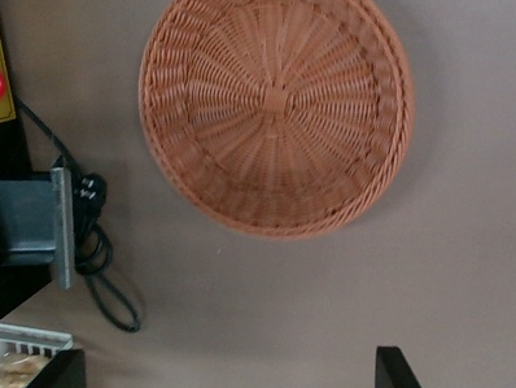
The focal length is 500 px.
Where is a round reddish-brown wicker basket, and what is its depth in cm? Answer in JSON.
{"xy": [276, 90], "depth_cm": 55.7}
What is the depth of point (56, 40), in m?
0.61
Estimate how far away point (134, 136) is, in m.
0.62
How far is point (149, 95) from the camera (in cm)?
54.7
